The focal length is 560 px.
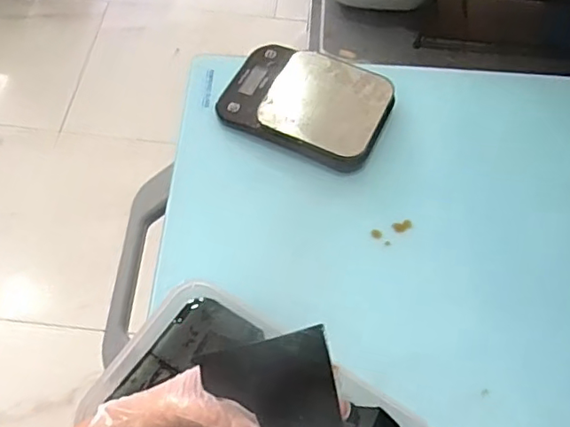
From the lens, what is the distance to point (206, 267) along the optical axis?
1.907 ft

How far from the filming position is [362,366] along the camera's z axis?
21.12 inches

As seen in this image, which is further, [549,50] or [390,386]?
[549,50]

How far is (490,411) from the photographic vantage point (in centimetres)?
52.0

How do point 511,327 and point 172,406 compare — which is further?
point 511,327

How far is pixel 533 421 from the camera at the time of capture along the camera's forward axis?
516 millimetres

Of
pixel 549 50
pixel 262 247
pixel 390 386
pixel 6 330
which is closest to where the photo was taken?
pixel 390 386

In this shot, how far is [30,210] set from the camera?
62.84 inches

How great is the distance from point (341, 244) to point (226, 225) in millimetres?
127

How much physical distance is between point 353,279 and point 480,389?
160 mm

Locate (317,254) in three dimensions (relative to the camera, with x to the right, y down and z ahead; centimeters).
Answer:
(3.5, 4.4, 59.4)

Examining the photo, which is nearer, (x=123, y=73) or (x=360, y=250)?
(x=360, y=250)

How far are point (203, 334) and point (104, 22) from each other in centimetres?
167.6

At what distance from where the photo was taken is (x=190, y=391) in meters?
0.353

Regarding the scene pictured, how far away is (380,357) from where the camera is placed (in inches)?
21.46

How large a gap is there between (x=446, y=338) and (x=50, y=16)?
1854 mm

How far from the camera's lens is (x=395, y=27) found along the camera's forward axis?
0.831 metres

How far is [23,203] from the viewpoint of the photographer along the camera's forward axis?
5.223 feet

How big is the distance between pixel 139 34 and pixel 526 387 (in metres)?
1.710

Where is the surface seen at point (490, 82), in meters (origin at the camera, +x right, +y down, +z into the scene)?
(0.261, -0.166, 0.708)

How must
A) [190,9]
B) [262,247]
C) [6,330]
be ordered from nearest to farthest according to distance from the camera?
[262,247] < [6,330] < [190,9]

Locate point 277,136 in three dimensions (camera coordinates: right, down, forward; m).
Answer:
(-0.009, -0.090, 0.653)

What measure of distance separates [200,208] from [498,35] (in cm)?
54.2
